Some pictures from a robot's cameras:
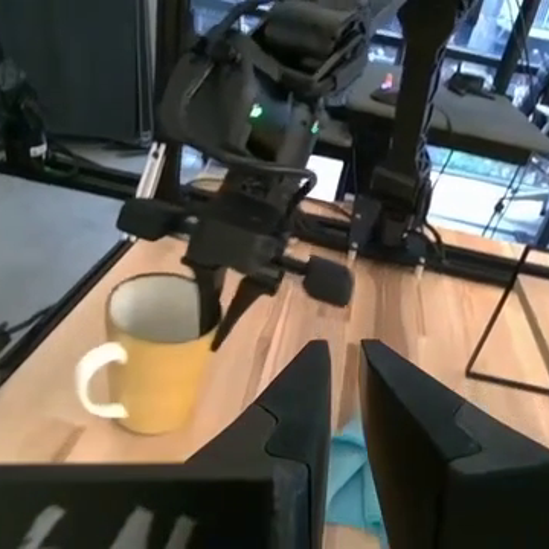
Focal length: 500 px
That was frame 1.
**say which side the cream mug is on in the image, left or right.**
left

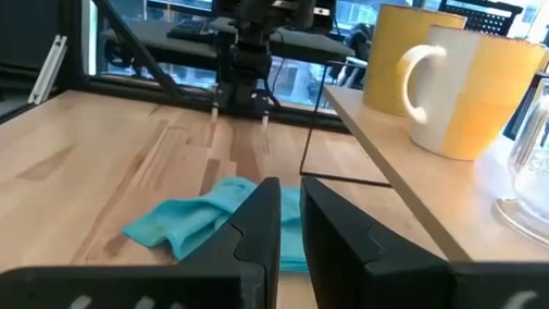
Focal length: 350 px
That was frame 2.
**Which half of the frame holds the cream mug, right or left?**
right

